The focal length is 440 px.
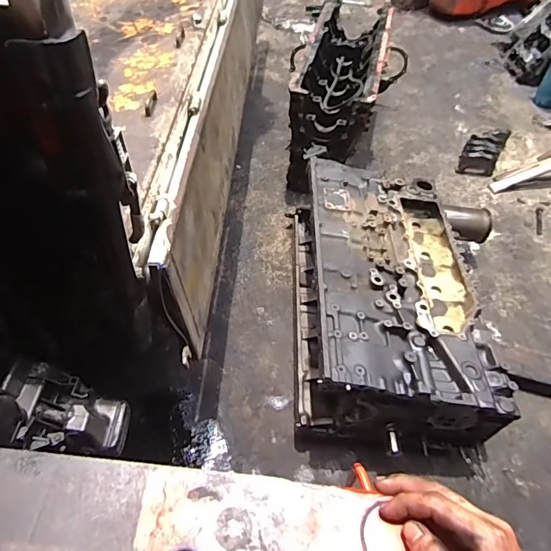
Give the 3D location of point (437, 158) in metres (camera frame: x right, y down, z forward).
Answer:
(0.833, -0.620, 2.410)

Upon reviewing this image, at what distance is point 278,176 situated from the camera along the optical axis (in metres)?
2.243

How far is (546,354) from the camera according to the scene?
165.3cm

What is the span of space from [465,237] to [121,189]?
1564mm

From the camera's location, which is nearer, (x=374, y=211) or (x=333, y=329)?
(x=333, y=329)

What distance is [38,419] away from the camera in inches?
31.26

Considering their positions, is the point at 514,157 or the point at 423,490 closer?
the point at 423,490

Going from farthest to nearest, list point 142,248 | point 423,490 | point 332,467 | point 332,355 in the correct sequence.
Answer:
point 332,467 → point 332,355 → point 142,248 → point 423,490

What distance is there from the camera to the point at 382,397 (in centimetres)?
118.3

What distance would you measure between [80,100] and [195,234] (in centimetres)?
58.3

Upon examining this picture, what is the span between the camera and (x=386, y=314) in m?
1.313

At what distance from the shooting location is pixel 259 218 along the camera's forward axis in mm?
2056

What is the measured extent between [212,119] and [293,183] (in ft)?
3.185

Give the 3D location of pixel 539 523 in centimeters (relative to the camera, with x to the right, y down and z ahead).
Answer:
(71.6, 67.8, 135.4)

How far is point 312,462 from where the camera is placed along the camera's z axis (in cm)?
140.5

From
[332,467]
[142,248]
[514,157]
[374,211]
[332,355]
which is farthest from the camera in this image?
[514,157]

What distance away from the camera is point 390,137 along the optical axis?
252.8 centimetres

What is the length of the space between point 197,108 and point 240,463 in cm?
106.2

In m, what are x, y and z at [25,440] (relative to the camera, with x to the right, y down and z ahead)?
(-0.450, 0.295, 0.754)

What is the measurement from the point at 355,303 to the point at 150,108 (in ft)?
2.553

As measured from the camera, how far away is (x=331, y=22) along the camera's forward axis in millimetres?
2317

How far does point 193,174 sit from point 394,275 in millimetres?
717

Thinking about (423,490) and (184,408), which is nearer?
(423,490)
